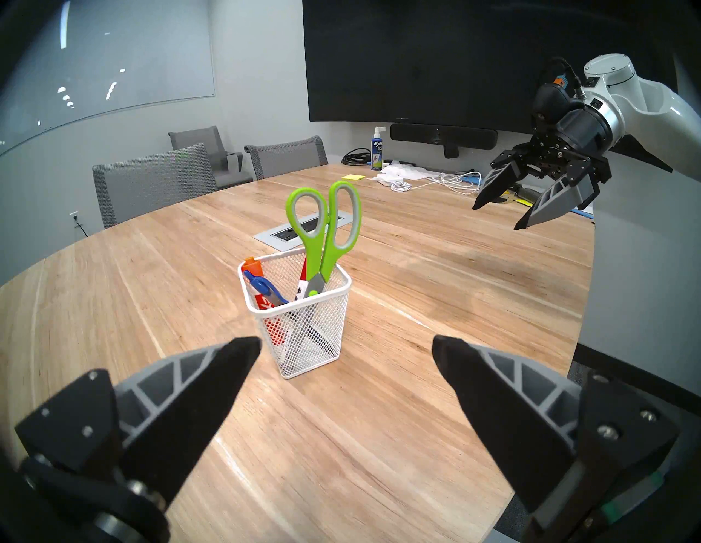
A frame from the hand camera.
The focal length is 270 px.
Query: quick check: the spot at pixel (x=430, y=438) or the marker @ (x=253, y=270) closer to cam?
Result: The spot at pixel (x=430, y=438)
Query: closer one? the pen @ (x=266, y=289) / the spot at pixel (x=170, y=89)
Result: The pen @ (x=266, y=289)
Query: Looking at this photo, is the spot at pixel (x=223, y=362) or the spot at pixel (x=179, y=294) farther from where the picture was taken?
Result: The spot at pixel (x=179, y=294)
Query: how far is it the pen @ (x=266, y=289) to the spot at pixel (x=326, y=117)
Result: 140.9 cm
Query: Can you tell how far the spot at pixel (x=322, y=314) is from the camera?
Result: 25.9 cm
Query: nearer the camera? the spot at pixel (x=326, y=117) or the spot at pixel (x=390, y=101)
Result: The spot at pixel (x=390, y=101)
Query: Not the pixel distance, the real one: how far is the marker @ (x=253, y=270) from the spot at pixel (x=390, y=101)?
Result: 117.1 cm
